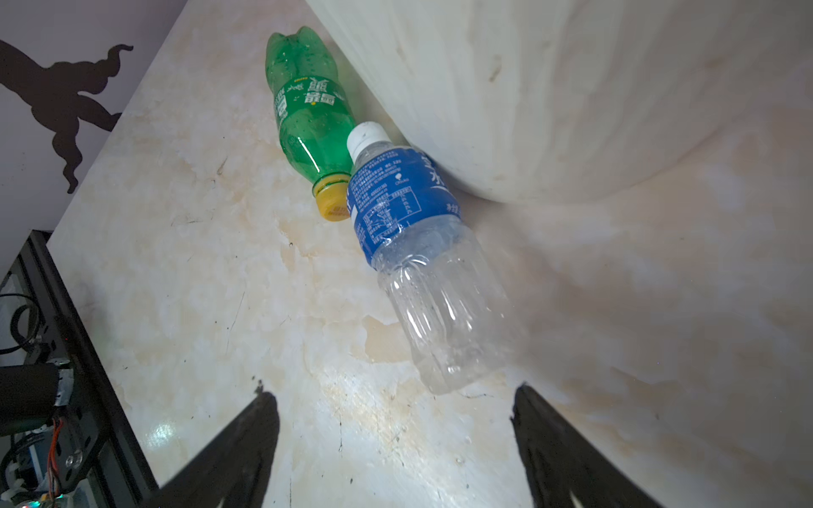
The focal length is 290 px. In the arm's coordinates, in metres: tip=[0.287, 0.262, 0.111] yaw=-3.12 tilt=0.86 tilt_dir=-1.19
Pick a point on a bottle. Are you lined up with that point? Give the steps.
Bottle: pixel (311, 110)
Going straight down, the gripper lands at: (428, 385)
Error right in the image ≈ -0.072 m
Error up in the image ≈ 0.163 m
Image right, in the arm's axes = (cos(yaw), sin(yaw)) = (cos(-3.12), sin(-3.12)) = (-1.000, -0.022)
Image up, in the arm's axes = (-sin(yaw), cos(yaw)) = (0.022, -1.000)
Move = error right * image right + error up * image up = -0.072 * (-1.000, -0.022) + 0.163 * (0.022, -1.000) = (0.076, -0.161) m
New position = tip + move = (0.287, 0.262) + (0.076, -0.161) = (0.363, 0.101) m
Distance to move = sqrt(0.076^2 + (-0.161)^2) = 0.178 m
Lined up (within 0.02 m)? 0.178 >= 0.02, so no
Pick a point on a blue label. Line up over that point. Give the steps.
Blue label: pixel (399, 193)
Going straight down, the gripper lands at: (428, 385)
Error right in the image ≈ -0.007 m
Error up in the image ≈ 0.088 m
Image right, in the arm's axes = (cos(yaw), sin(yaw)) = (cos(-3.12), sin(-3.12)) = (-1.000, -0.022)
Image up, in the arm's axes = (-sin(yaw), cos(yaw)) = (0.022, -1.000)
Move = error right * image right + error up * image up = -0.007 * (-1.000, -0.022) + 0.088 * (0.022, -1.000) = (0.009, -0.088) m
New position = tip + move = (0.287, 0.262) + (0.009, -0.088) = (0.296, 0.174) m
Distance to move = sqrt(0.009^2 + (-0.088)^2) = 0.088 m
Already lined up (within 0.02 m)? 0.088 >= 0.02, so no
